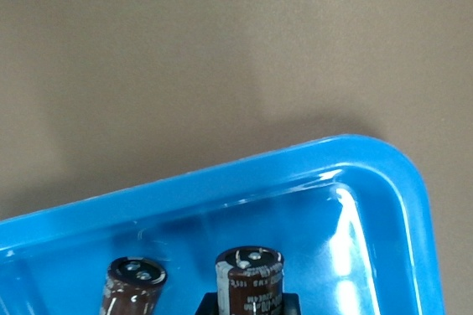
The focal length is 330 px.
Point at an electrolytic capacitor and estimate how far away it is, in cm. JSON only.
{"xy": [248, 271], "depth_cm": 13.1}
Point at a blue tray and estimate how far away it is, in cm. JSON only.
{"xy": [338, 203], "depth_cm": 16.6}
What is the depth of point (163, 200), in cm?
13.7
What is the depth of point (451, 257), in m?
0.176
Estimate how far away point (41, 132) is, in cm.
16.9
